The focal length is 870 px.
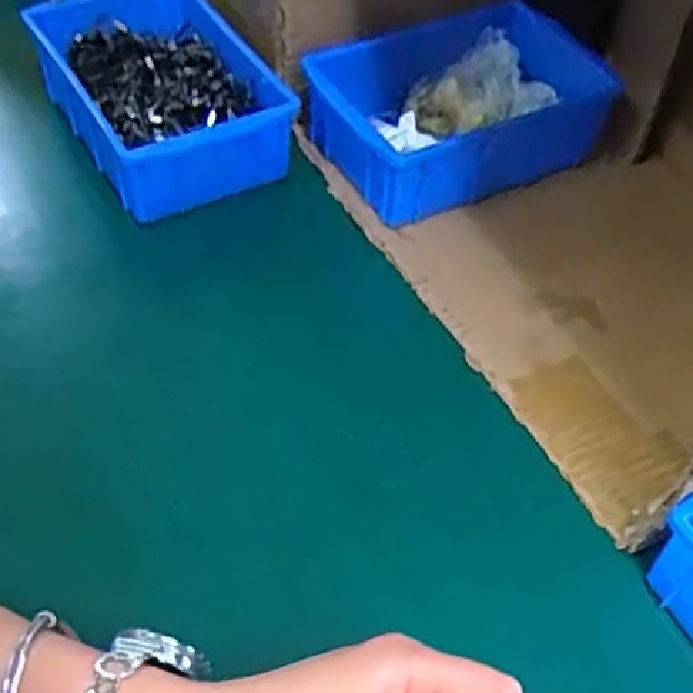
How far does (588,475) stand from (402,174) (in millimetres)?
238

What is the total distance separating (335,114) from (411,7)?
0.143 m

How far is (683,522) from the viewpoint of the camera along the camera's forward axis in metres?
0.419

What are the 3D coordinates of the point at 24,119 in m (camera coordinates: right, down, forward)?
(-0.264, -0.180, 0.738)

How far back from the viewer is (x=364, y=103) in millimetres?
708

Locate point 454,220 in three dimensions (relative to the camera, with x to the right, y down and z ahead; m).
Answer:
(0.076, -0.086, 0.652)

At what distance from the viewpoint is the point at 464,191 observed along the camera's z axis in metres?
0.649

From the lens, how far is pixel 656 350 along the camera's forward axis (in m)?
0.564

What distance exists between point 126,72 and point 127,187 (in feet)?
0.363

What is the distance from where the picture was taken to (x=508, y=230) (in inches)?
25.83

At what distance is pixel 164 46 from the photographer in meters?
0.702

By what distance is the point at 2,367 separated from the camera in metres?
0.558

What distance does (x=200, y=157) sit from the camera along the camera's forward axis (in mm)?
616

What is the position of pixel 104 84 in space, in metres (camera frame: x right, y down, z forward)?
(-0.183, -0.191, 0.685)

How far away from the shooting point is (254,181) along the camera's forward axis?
0.668 meters
